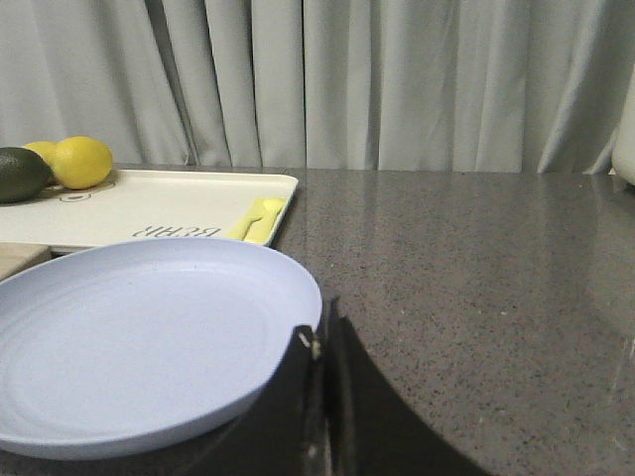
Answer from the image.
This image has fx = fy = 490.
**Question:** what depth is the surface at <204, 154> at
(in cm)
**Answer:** 78.1 centimeters

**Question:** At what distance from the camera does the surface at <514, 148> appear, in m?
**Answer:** 0.706 meters

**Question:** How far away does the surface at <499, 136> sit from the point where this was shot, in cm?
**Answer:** 69.9 centimeters

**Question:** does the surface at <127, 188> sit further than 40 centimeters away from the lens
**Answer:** Yes

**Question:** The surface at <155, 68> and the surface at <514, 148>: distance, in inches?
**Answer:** 21.0 inches

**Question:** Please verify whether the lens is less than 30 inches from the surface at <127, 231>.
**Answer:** Yes

